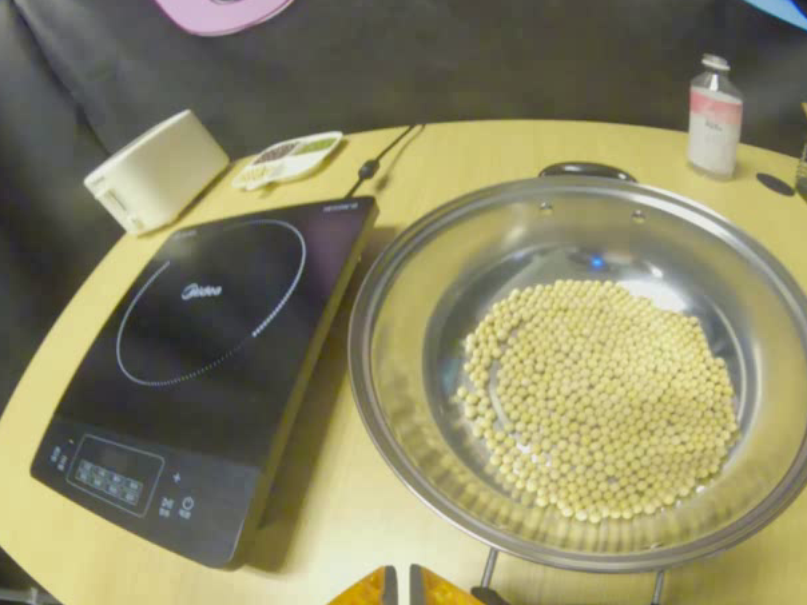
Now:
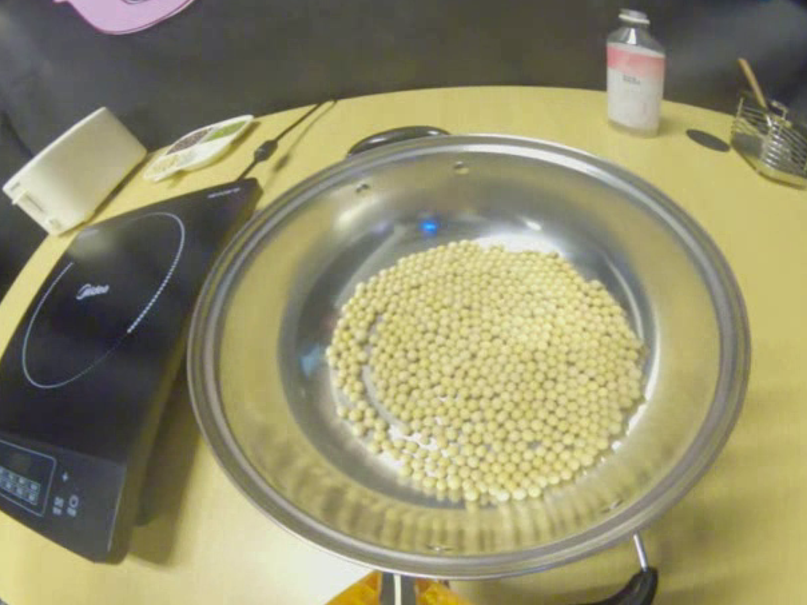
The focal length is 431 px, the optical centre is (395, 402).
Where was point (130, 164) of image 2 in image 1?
[213, 171]
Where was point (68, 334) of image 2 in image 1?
[171, 333]
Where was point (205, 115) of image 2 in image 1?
[291, 128]
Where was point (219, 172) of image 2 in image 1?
[316, 187]
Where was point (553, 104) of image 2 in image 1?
[635, 143]
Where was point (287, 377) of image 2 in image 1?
[432, 391]
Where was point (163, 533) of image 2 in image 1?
[279, 539]
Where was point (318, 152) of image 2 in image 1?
[420, 176]
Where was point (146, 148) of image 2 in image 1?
[229, 156]
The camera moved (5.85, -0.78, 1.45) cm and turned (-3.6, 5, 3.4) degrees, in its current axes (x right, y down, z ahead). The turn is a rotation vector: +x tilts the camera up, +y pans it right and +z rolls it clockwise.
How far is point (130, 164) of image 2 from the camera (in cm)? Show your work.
Same point in image 1: (213, 171)
Lens distortion: too large to triangulate
Estimated depth: about 50.2 cm
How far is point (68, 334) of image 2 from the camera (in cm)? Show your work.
Same point in image 1: (171, 333)
Lens distortion: too large to triangulate
Estimated depth: about 26.7 cm
